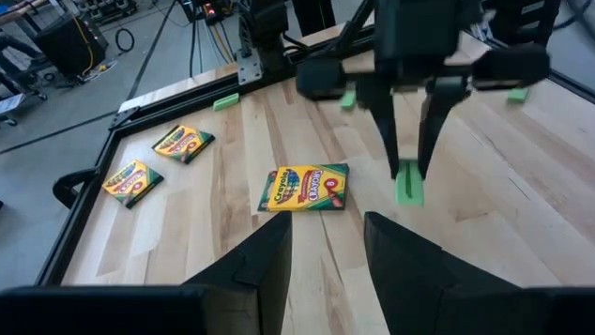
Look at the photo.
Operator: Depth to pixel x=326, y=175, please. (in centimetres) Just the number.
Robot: 39.4
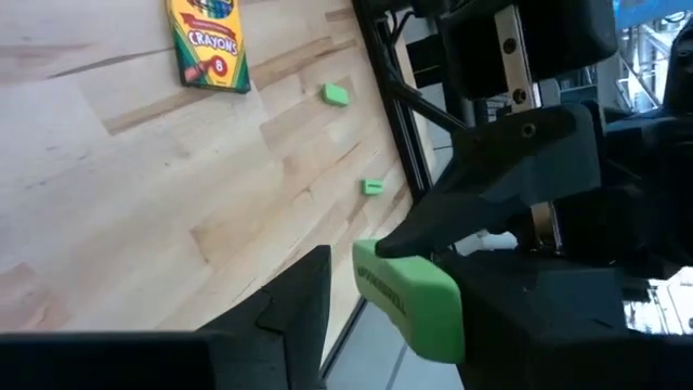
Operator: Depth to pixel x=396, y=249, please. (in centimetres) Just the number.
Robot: 10.7
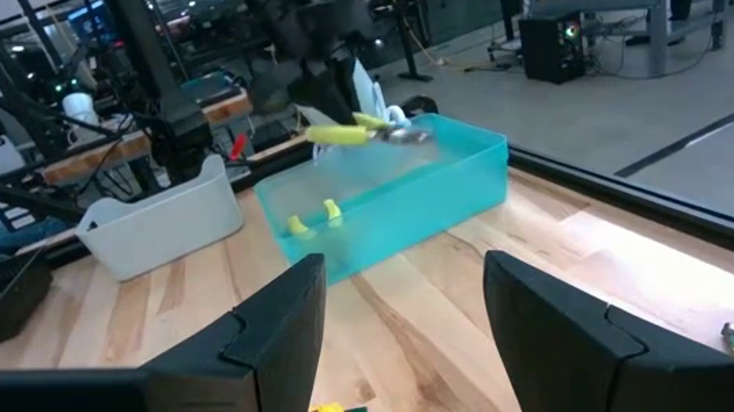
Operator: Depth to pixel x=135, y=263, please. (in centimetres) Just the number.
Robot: 56.7
